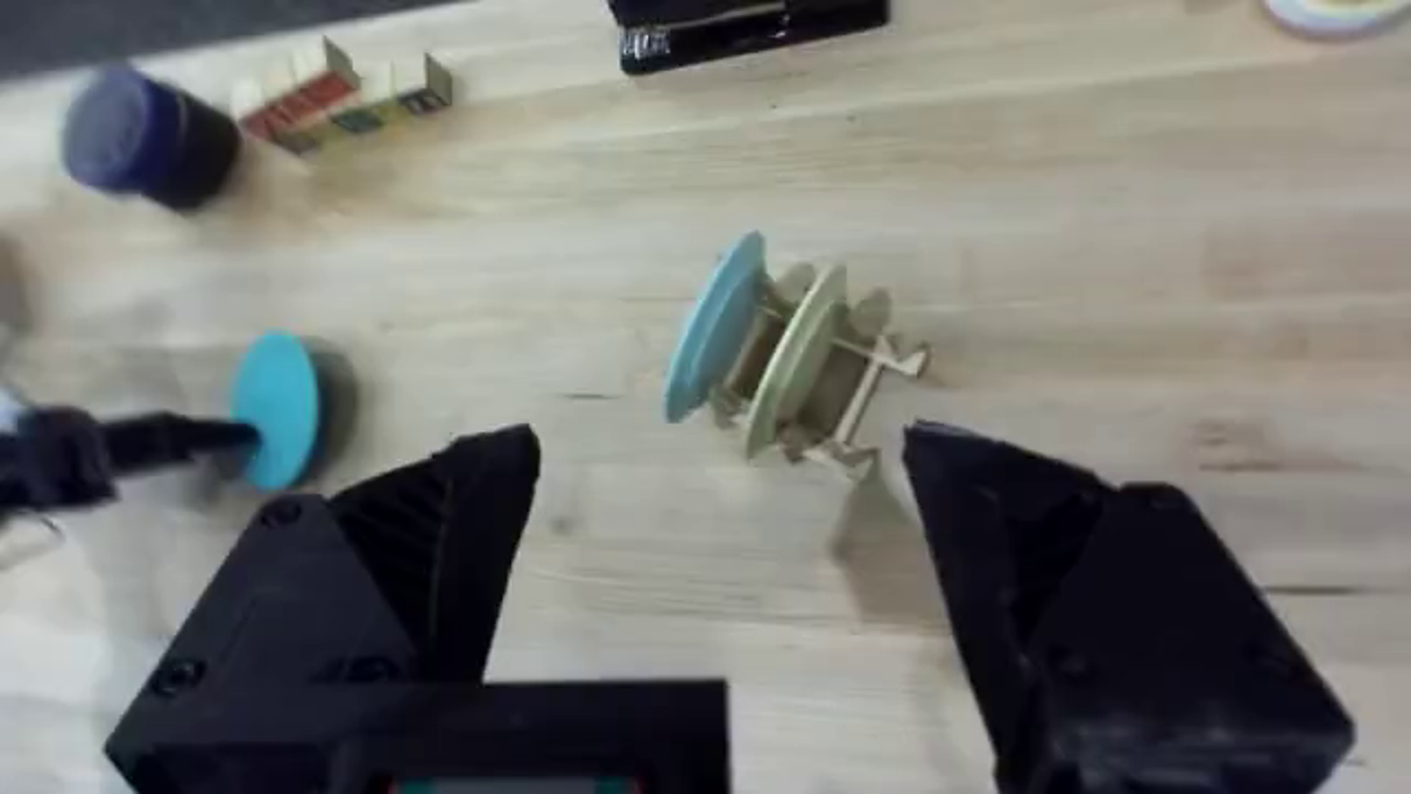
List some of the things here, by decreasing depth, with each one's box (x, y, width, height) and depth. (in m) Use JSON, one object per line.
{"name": "wooden letter block", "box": [271, 128, 51, 26], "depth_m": 0.638}
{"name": "wooden letter block", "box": [287, 112, 61, 40], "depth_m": 0.633}
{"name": "dark blue jar", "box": [62, 66, 178, 144], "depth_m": 0.614}
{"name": "wooden letter block", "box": [331, 64, 77, 71], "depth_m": 0.607}
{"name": "wooden letter block", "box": [260, 62, 57, 66], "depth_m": 0.603}
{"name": "wooden letter block", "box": [229, 79, 44, 62], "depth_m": 0.603}
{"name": "light blue plate", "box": [231, 331, 89, 161], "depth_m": 0.596}
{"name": "wooden letter block", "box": [395, 55, 59, 60], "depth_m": 0.593}
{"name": "wooden letter block", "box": [293, 37, 66, 73], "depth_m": 0.587}
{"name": "light blue plate", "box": [666, 232, 101, 191], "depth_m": 0.406}
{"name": "pale green plate", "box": [745, 267, 102, 190], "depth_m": 0.382}

